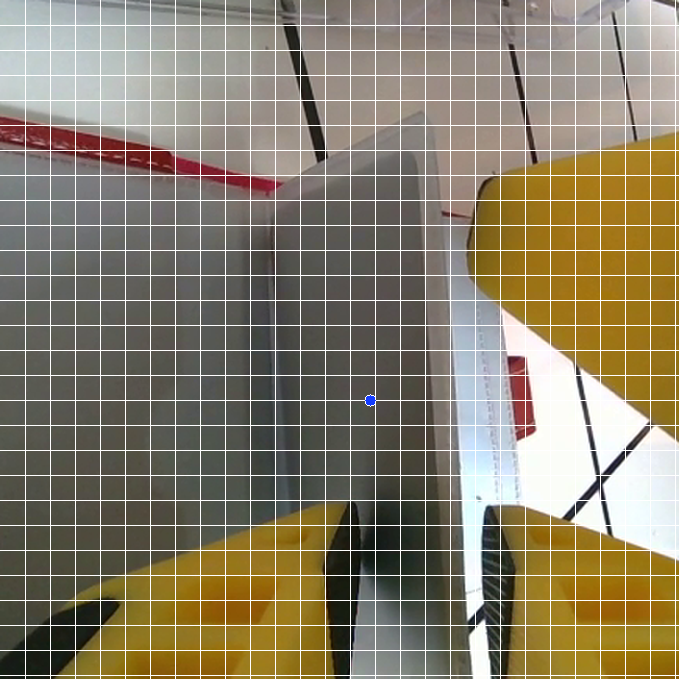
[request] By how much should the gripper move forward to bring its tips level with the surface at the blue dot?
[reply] 1.2 cm
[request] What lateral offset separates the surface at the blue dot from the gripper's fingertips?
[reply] 0.8 cm to the left
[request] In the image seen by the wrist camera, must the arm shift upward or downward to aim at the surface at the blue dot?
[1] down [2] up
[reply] 2
